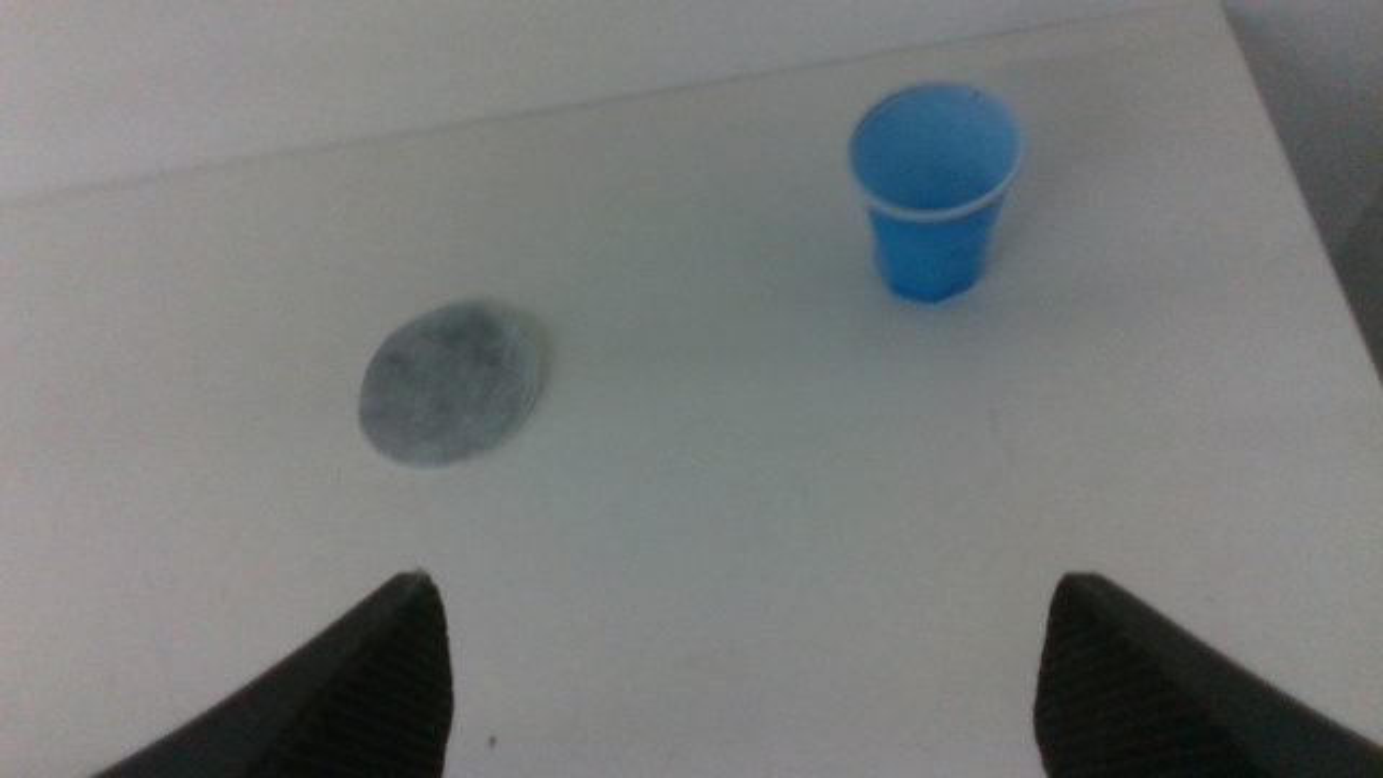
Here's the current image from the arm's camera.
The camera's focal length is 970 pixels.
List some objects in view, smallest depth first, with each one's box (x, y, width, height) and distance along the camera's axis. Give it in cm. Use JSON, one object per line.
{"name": "blue plastic cup", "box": [849, 82, 175, 221], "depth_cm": 42.2}
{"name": "gray round stone", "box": [359, 303, 183, 164], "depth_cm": 48.2}

